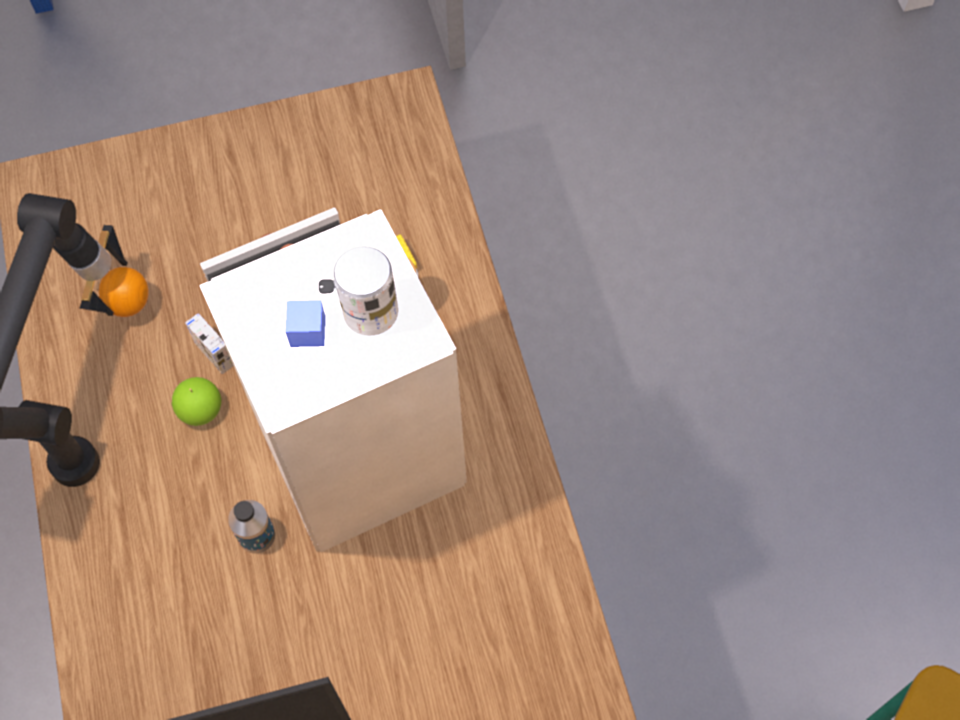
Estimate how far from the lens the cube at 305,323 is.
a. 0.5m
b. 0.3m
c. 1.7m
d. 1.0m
c
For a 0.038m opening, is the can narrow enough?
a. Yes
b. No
b
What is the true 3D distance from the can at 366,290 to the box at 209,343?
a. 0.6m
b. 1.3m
a
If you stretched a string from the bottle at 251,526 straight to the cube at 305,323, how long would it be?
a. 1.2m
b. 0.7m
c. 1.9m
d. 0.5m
d
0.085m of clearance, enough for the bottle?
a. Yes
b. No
a
